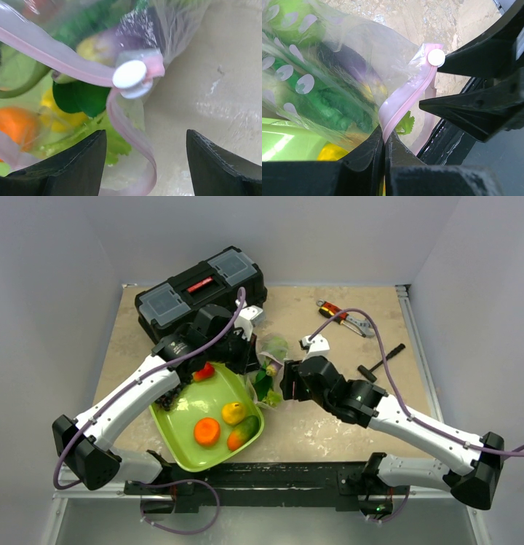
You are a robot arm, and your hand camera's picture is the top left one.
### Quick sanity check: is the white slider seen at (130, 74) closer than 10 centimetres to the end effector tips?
yes

